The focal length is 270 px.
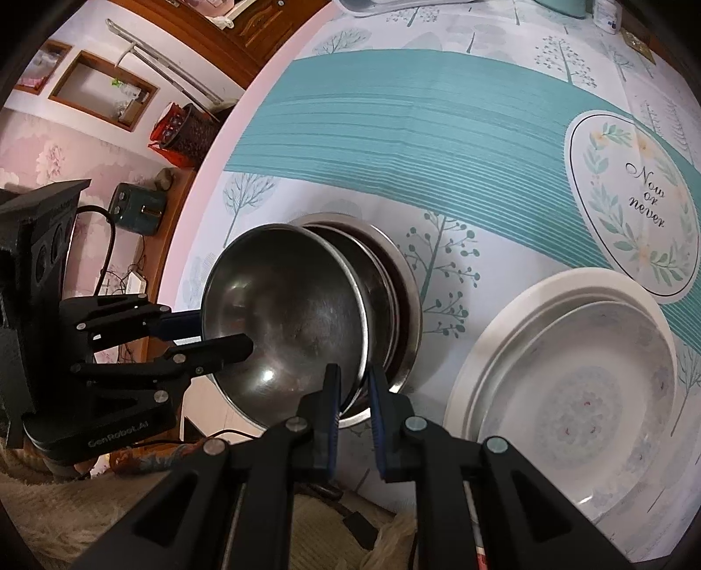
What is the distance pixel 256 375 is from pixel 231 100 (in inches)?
59.47

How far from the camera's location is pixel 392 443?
74mm

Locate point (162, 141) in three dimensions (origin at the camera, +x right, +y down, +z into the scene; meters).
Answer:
(-0.865, -0.732, 0.828)

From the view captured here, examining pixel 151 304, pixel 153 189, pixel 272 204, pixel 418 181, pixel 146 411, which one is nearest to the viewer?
pixel 146 411

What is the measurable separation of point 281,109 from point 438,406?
389mm

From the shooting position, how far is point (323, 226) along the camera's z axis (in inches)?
6.65

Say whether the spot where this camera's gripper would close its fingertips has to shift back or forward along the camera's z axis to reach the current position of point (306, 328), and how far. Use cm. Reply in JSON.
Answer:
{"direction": "forward", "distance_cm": 2.5}

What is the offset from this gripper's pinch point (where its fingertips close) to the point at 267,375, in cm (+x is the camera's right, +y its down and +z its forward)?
(-5.3, 0.9, 2.7)

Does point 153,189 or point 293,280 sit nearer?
point 293,280

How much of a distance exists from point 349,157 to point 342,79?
0.459 ft

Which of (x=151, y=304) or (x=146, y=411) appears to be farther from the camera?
(x=151, y=304)

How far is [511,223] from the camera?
17.5cm

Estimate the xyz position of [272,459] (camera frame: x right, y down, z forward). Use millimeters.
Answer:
(-22, 43, 62)

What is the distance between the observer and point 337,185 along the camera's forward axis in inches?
9.35

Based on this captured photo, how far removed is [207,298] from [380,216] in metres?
0.15

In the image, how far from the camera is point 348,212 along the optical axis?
230 millimetres

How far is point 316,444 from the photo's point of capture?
0.242 ft

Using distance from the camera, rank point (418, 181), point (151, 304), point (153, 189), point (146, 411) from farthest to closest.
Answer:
point (153, 189) → point (418, 181) → point (151, 304) → point (146, 411)

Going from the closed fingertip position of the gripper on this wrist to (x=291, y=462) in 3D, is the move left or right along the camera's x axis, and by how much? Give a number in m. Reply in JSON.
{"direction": "left", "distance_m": 0.019}

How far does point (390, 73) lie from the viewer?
0.741ft

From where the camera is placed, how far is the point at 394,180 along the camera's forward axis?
0.22 m

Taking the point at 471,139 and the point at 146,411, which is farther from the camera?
the point at 471,139

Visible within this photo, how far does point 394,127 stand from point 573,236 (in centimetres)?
18.9

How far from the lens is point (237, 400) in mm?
145

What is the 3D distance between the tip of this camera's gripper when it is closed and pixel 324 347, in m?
0.03

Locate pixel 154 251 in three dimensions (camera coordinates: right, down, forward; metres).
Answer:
(-0.987, -0.254, 1.059)

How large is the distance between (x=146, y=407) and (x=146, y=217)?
1.34 m
